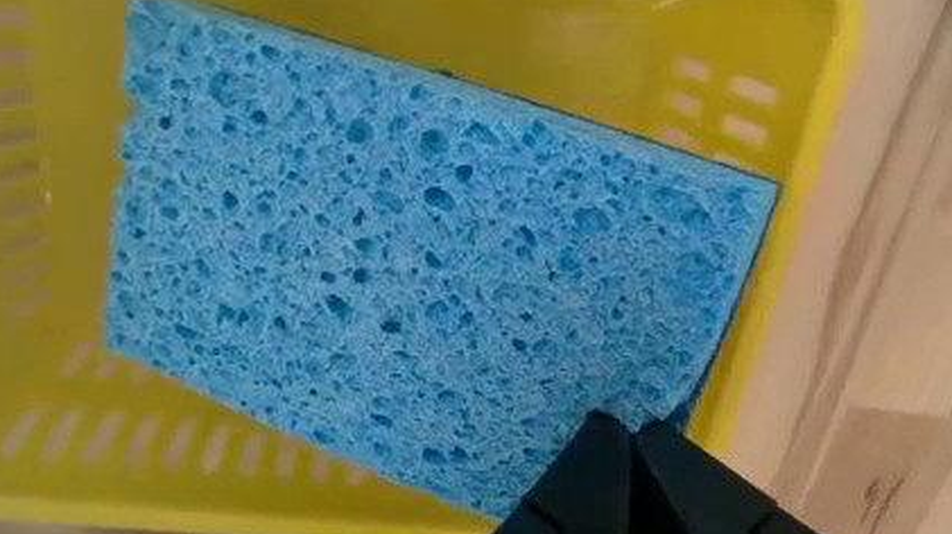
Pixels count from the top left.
Question: If this photo were rotated a quarter turn anticlockwise, which part would the small yellow slotted plastic tray located at 661,28 end up in, top or bottom?
Answer: top

Question: Which half of the photo, right or left, would you crop off to get rid of the part of the small yellow slotted plastic tray located at 661,28?
Answer: right

